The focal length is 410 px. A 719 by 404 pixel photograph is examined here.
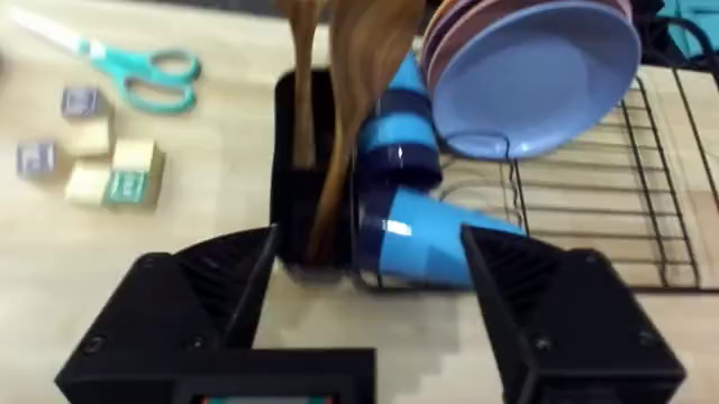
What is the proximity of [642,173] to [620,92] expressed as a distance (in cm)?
16.0

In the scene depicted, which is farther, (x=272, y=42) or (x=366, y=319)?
(x=272, y=42)

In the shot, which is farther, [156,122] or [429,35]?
[156,122]

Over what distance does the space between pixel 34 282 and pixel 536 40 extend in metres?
0.459

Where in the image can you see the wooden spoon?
(357, 102)

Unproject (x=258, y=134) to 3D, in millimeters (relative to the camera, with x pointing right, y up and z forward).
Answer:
(-106, 63, 415)

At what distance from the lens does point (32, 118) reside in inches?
14.94

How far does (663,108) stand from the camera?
1.741 ft

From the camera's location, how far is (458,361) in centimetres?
37.6

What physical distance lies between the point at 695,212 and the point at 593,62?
10.31 inches

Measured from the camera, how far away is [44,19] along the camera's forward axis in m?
0.418

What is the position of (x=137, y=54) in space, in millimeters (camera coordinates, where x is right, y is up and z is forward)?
(-233, 146, 422)

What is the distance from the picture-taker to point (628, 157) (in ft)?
1.606

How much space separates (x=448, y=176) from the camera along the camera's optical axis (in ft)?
1.430

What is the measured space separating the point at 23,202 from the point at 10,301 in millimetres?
84

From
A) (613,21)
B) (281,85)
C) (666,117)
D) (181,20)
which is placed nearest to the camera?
(281,85)

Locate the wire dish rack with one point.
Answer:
(607, 213)

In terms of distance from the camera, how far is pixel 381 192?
1.053 feet

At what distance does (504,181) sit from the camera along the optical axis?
17.59 inches
